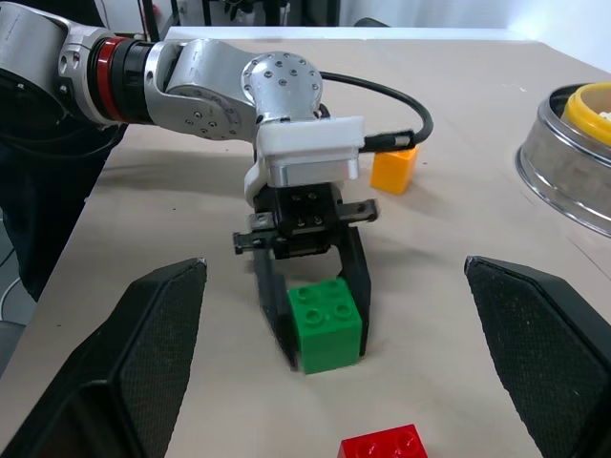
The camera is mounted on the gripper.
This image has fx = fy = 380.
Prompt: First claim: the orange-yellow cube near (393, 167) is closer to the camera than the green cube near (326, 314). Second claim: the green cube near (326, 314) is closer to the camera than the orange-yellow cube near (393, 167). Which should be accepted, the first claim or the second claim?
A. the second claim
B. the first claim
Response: A

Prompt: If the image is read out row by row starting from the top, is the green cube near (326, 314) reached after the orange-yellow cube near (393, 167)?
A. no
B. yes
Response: B

